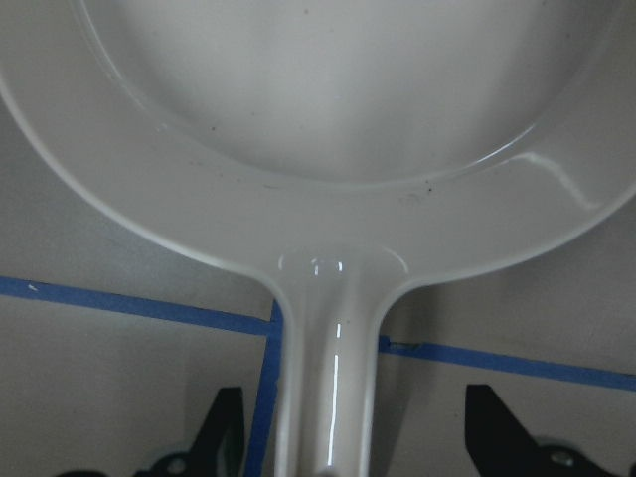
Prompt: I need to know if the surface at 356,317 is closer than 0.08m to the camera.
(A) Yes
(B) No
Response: (B)

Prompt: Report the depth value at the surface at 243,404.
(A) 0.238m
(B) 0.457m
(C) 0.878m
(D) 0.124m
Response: (A)

